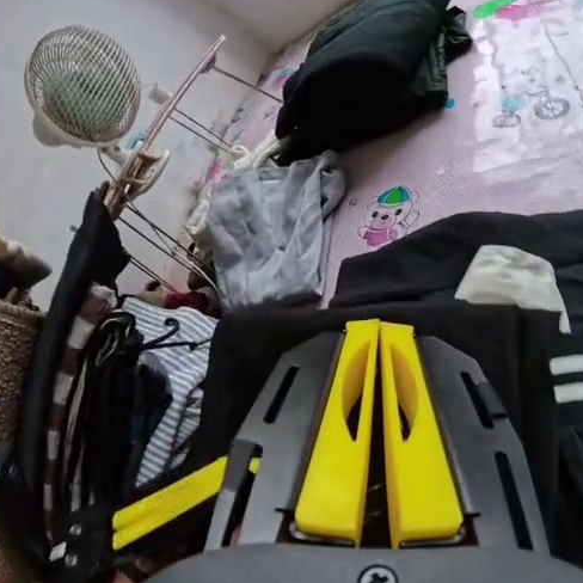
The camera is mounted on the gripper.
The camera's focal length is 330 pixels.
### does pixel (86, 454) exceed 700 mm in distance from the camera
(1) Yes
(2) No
2

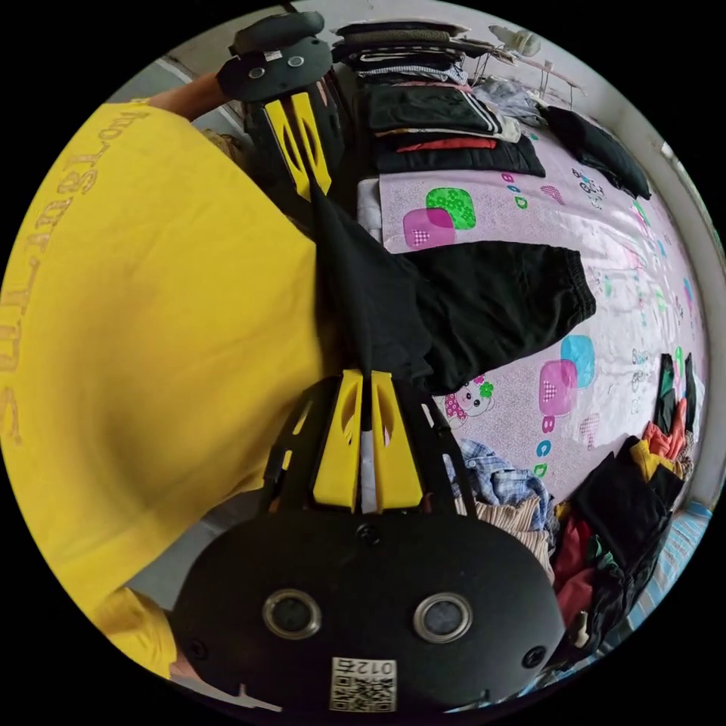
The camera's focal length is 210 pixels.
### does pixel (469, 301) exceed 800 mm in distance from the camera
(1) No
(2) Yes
1

